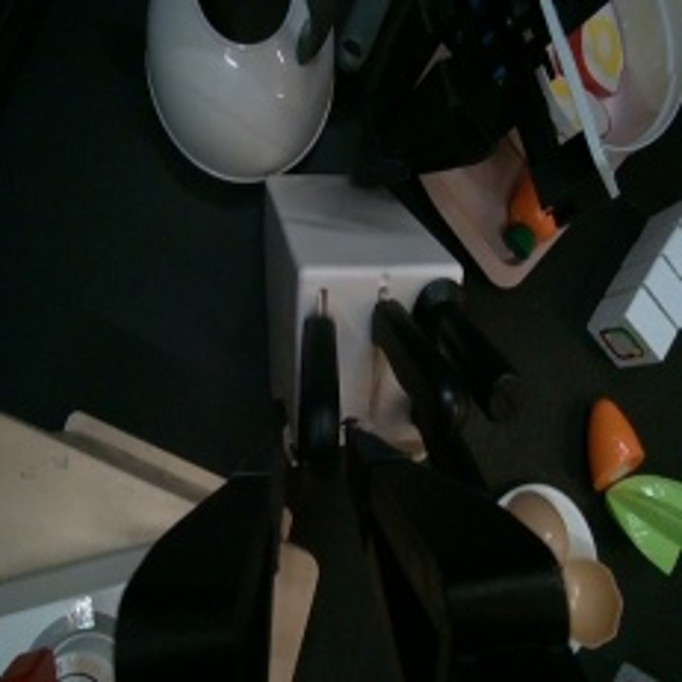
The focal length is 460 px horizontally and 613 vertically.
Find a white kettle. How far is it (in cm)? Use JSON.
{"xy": [243, 87], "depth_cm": 26.5}
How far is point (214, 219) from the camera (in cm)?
31.1
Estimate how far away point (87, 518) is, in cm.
18.8
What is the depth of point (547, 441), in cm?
33.9
